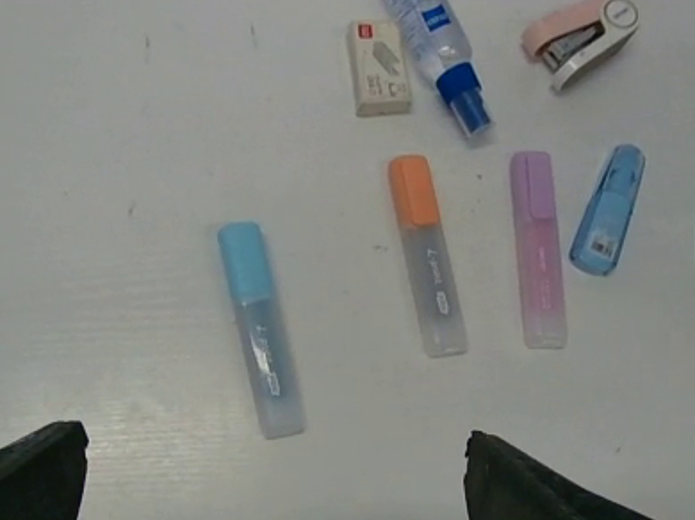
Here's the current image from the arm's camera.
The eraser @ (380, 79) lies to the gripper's right.
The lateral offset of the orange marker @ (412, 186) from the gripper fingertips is 2.7 inches right.
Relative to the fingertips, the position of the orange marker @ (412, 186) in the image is higher.
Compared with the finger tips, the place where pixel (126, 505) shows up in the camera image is lower.
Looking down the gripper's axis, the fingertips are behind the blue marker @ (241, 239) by 8.3 inches.
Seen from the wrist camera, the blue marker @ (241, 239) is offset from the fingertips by 1.1 inches left.
